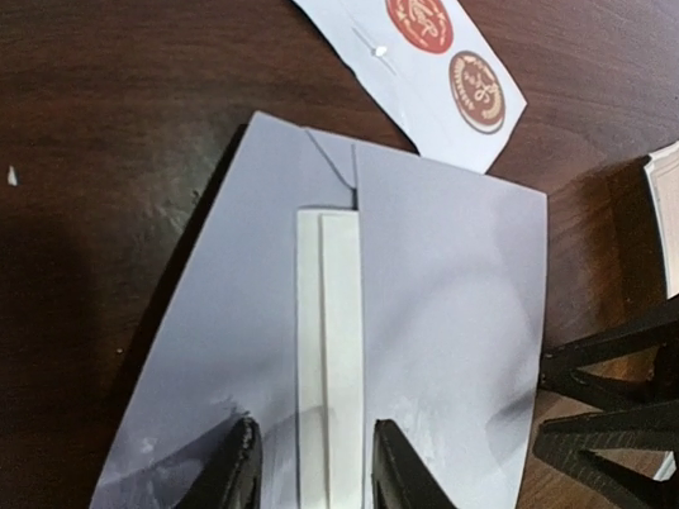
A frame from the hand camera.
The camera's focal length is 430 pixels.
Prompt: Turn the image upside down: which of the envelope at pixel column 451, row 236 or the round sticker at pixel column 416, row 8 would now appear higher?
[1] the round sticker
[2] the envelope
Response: 2

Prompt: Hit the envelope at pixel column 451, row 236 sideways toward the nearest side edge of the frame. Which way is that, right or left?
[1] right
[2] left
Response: 1

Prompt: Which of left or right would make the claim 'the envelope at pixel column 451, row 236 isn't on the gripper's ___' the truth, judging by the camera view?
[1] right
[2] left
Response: 2

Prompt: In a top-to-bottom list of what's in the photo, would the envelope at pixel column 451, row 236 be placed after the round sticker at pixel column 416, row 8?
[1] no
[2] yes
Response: 2

